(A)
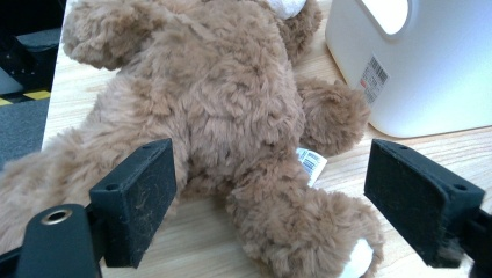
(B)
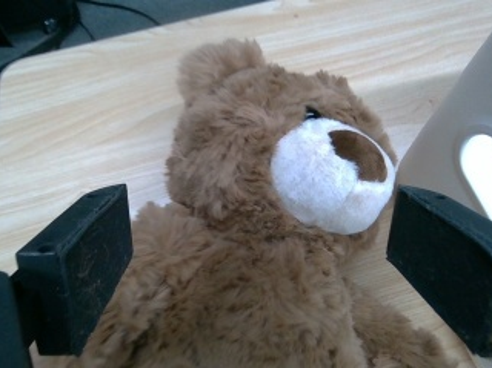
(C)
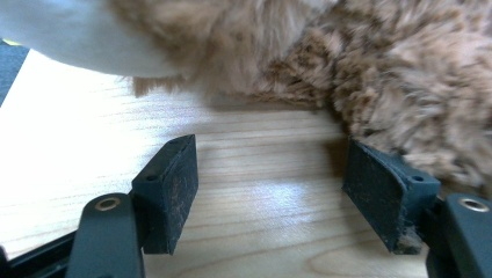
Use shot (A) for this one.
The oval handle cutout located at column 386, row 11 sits 7 in from the camera.
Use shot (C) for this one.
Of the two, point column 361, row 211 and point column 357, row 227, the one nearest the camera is point column 361, row 211.
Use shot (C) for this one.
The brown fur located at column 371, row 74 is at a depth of 3 in.
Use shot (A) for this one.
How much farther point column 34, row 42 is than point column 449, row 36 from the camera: 41 in.
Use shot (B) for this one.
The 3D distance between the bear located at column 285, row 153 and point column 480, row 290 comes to 4 in.
